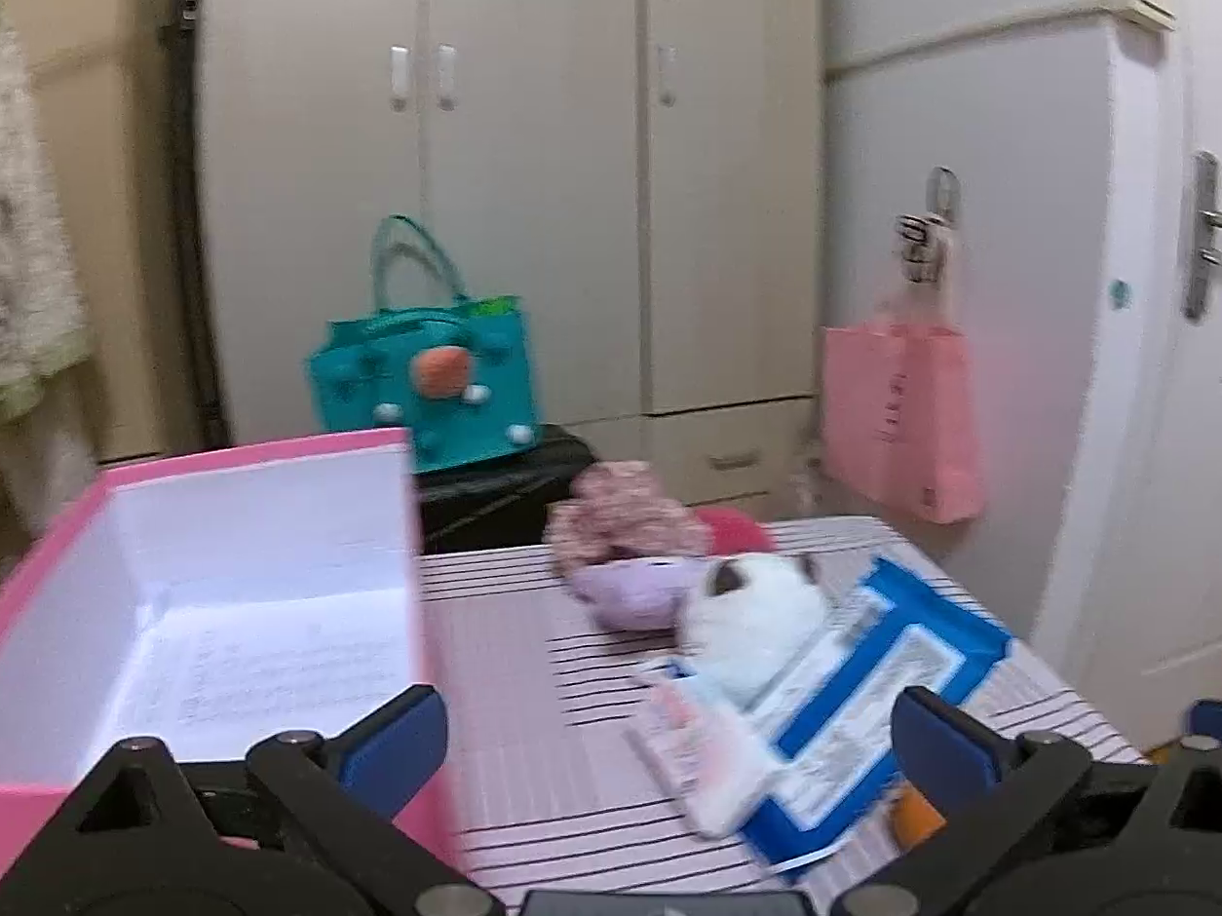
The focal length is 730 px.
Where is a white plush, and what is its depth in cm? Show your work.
Pixel: (753, 610)
Edges: (704, 573), (796, 653)
Span in pixels = √((796 - 704)² + (653 - 573)²) = 122 px
True span ≈ 5.7 cm
Distance from the camera = focal length · true span / span in pixels = 730 · 5.7 / 122 = 34.1 cm
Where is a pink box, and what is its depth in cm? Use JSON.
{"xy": [174, 610], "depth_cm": 38.8}
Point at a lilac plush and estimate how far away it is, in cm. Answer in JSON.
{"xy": [630, 592], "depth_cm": 37.2}
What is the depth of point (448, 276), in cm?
99.9
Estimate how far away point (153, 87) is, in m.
0.844
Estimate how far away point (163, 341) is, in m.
1.009
